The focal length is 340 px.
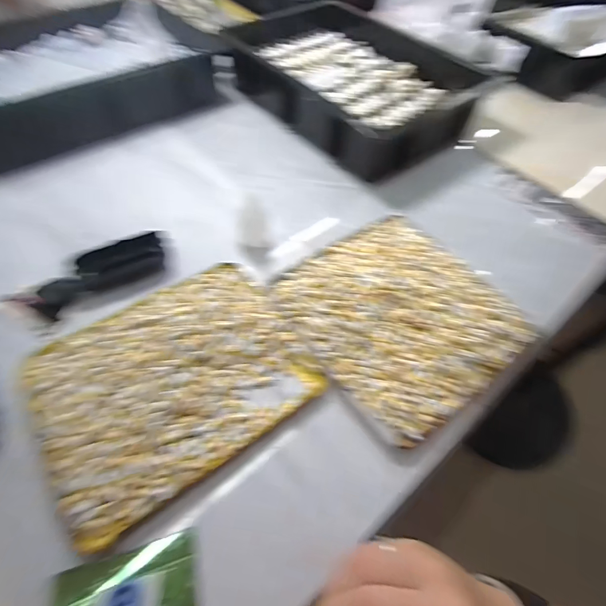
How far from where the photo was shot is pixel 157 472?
0.287 metres

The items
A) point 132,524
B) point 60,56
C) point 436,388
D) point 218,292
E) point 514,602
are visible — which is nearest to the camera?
point 514,602

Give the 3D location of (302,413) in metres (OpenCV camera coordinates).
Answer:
(-0.001, 0.108, 0.335)

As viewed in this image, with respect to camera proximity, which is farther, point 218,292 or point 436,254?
point 436,254

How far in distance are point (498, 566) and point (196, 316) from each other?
0.744 meters

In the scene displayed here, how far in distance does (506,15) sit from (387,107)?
456 millimetres

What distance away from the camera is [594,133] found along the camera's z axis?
63.3 cm

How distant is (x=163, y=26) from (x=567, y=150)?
0.813 m

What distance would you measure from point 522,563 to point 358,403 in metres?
0.595

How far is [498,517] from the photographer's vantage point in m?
0.689

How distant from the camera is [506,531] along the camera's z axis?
0.671 metres

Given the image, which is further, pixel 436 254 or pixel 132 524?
pixel 436 254

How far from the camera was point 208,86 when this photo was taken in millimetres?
622

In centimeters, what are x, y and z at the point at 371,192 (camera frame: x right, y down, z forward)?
(11.0, -17.7, 55.2)

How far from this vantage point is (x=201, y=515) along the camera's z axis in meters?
0.287

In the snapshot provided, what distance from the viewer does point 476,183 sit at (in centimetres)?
56.4

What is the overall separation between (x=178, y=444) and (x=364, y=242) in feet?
1.042

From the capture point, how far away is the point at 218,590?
0.860 feet

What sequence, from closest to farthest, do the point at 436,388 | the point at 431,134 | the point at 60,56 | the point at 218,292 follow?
the point at 436,388
the point at 218,292
the point at 431,134
the point at 60,56

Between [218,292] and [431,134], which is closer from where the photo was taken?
[218,292]

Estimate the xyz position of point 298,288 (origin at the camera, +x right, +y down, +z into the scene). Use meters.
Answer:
(-0.006, -0.016, 0.403)

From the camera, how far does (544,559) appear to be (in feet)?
2.006

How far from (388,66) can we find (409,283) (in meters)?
0.516
